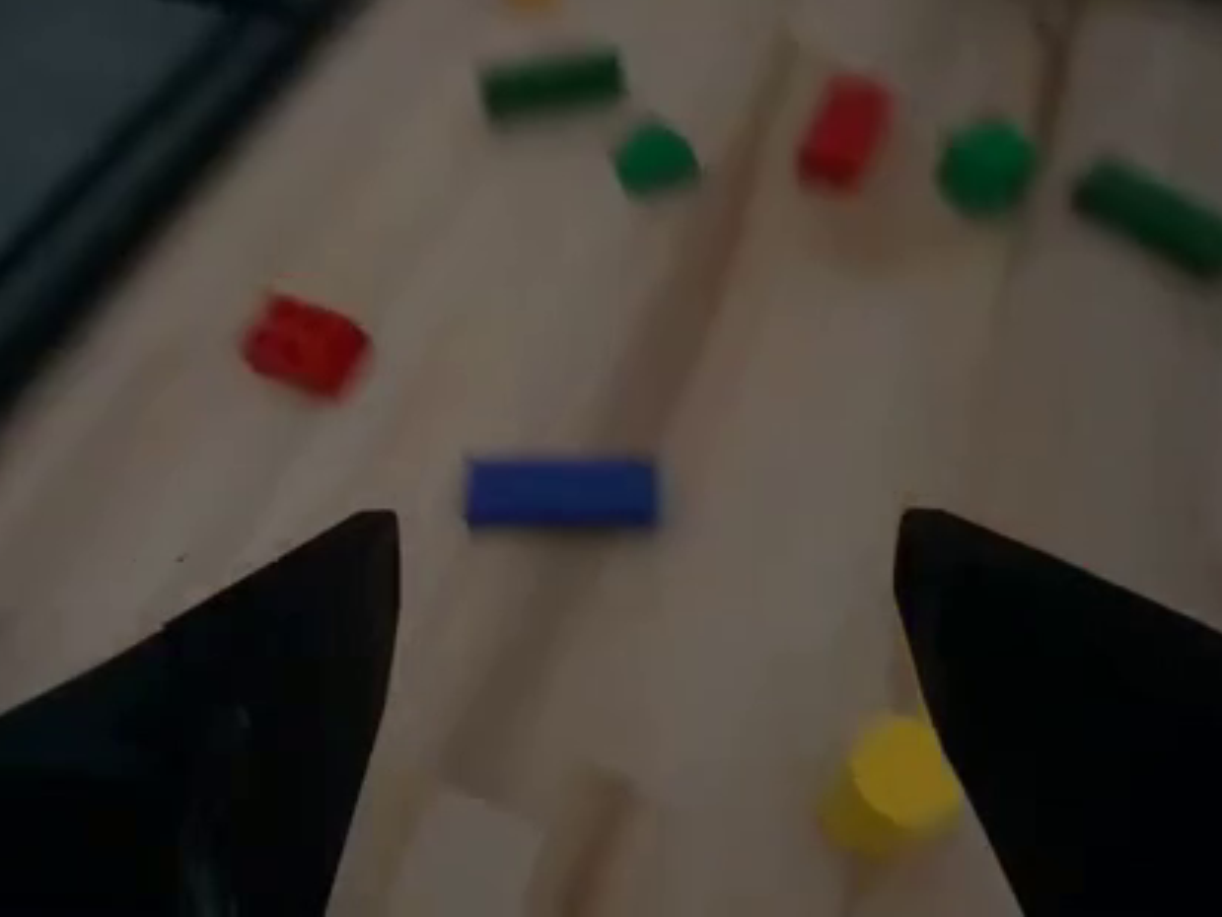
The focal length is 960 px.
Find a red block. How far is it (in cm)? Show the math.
Pixel: (303, 344)
Edges: (258, 322), (354, 370)
Span in the image = √((354 - 258)² + (370 - 322)²) = 107 px
Physical span ≈ 4.7 cm
Depth = focal length · physical span / span in the image = 960 · 4.7 / 107 = 42.2 cm
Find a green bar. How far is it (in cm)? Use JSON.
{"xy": [1196, 238], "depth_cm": 41.8}
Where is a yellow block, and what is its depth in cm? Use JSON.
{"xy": [895, 800], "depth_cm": 26.0}
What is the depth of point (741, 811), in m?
0.315
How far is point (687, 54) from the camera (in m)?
0.530
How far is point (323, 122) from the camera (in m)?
0.520
